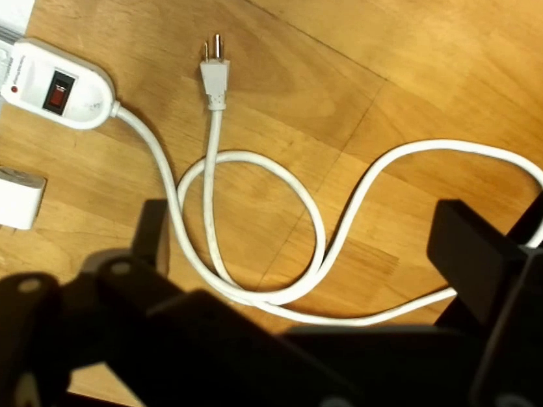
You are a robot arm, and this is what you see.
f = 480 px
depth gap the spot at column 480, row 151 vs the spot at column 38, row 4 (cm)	13.4
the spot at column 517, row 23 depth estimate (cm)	43.8
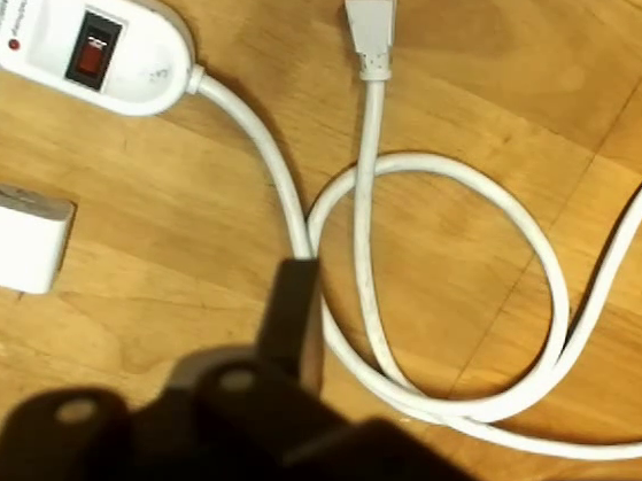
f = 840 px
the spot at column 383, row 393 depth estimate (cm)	47.0
